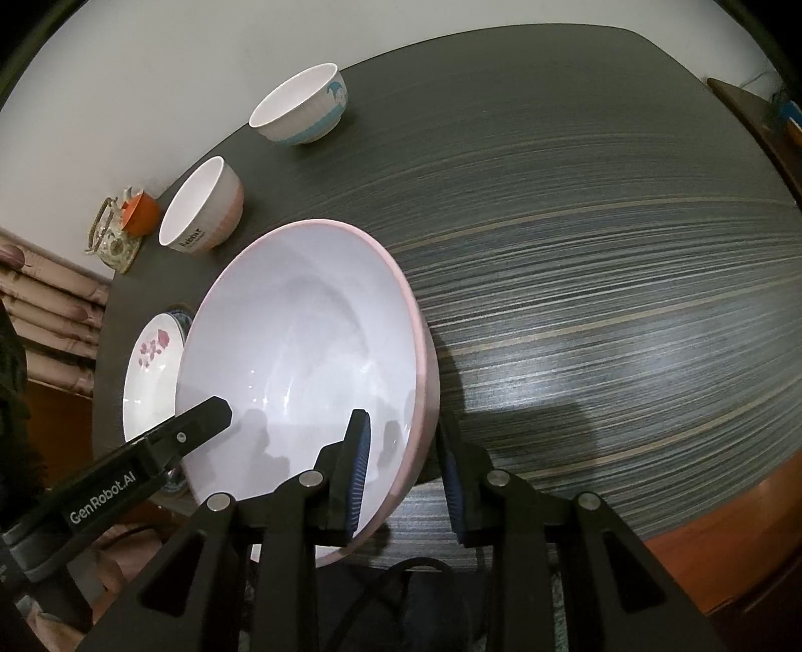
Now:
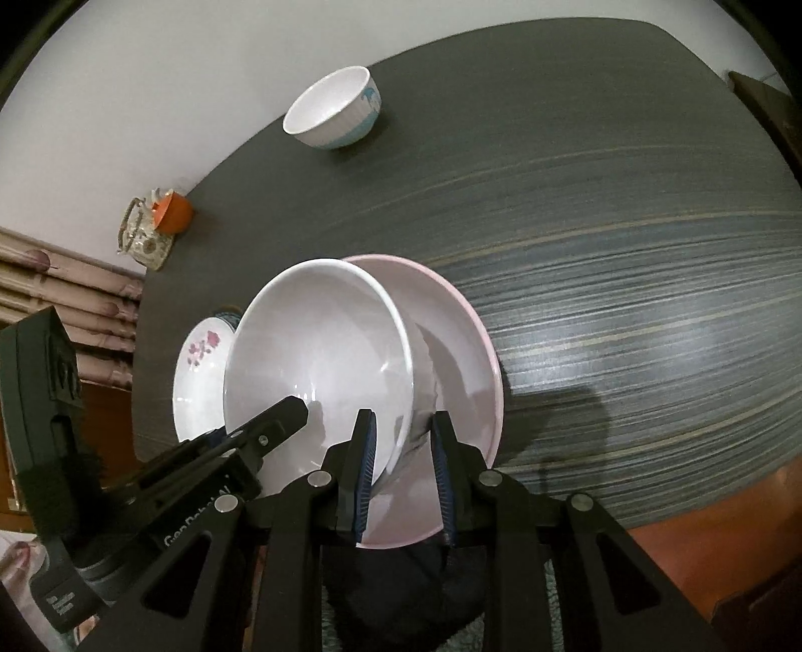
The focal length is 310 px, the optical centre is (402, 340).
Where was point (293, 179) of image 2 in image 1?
[256, 177]
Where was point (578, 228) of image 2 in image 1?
[546, 212]
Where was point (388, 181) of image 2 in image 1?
[347, 174]
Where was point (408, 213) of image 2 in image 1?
[364, 203]
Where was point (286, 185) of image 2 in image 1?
[249, 183]
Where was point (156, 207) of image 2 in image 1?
[125, 206]
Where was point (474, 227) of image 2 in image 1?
[433, 214]
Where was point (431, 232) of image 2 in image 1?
[387, 221]
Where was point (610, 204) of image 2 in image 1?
[582, 188]
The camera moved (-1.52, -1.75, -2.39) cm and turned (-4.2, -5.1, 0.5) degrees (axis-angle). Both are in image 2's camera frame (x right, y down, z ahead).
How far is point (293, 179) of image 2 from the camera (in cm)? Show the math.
In image 1: (256, 177)
Lens distortion: too large to triangulate
Depth by eye ≈ 32.5 cm
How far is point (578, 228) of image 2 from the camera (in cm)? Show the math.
In image 1: (546, 212)
Lens distortion: too large to triangulate
Depth by eye ≈ 17.8 cm
